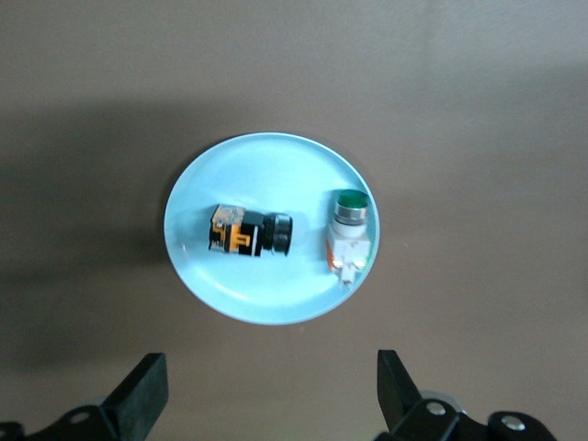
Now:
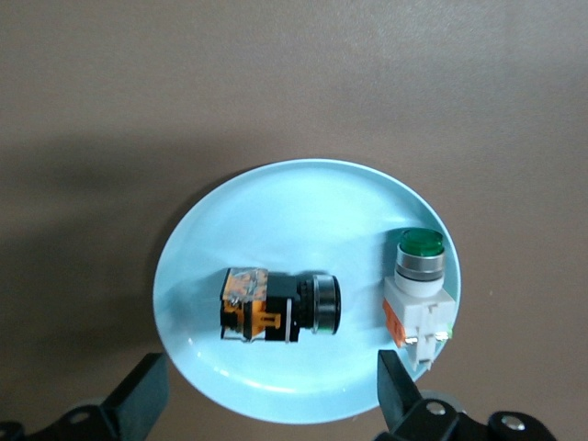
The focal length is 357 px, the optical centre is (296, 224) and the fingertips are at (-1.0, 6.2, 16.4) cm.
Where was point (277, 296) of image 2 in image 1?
[249, 223]
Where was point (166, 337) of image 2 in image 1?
[171, 248]
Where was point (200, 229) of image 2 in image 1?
[200, 175]
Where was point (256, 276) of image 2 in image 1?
[237, 211]
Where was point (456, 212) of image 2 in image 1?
[381, 182]
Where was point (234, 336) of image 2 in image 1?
[218, 248]
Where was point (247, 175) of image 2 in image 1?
[235, 140]
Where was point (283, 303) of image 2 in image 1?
[252, 228]
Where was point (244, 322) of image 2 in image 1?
[225, 239]
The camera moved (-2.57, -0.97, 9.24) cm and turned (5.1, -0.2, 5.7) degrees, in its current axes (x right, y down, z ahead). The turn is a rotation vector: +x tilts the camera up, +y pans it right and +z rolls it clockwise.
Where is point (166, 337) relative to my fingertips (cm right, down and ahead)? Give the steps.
In image 1: (171, 248)
Lens distortion: small
Without the rotation = (171, 248) rotated by (-5.1, 0.2, -5.7) degrees = (176, 293)
Parallax in y = 293 - 337 = -44 px
Pixels from centre = 293 - 224 = 69 px
Depth = (focal length · move down - pixels from centre · move ahead) / parallax = (357 · (-0.97) - 69 · 9.24) / (-44) = (-346.29 - 637.56) / (-44) = -983.85 / (-44) = 22.4 cm
Right of the camera = (x - centre x) · depth / focal length = (166 - 296) · 22.4 / 357 = -8.2 cm
Down from the camera = (y - centre y) · depth / focal length = (337 - 224) · 22.4 / 357 = 7.1 cm
Offset = (right, down, depth) - fingertips = (-8.2, 7.1, 22.4) - (-1.0, 6.2, 16.4) = (-7.2, 0.9, 6.0) cm
Between the fingers? no
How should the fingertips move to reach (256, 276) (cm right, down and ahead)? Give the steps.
In image 1: (237, 211)
Lens distortion: small
Without the rotation = (237, 211) rotated by (-5.1, 0.2, -5.7) degrees = (239, 249)
Parallax in y = 249 - 276 = -27 px
Pixels from centre = 249 - 224 = 25 px
Depth = (focal length · move down - pixels from centre · move ahead) / parallax = (357 · (-0.97) - 25 · 9.24) / (-27) = (-346.29 - 231) / (-27) = -577.29 / (-27) = 21.4 cm
Right of the camera = (x - centre x) · depth / focal length = (256 - 296) · 21.4 / 357 = -2.4 cm
Down from the camera = (y - centre y) · depth / focal length = (276 - 224) · 21.4 / 357 = 3.1 cm
Offset = (right, down, depth) - fingertips = (-2.4, 3.1, 21.4) - (-1.0, 6.2, 16.4) = (-1.4, -3.1, 5.0) cm
Between the fingers? no
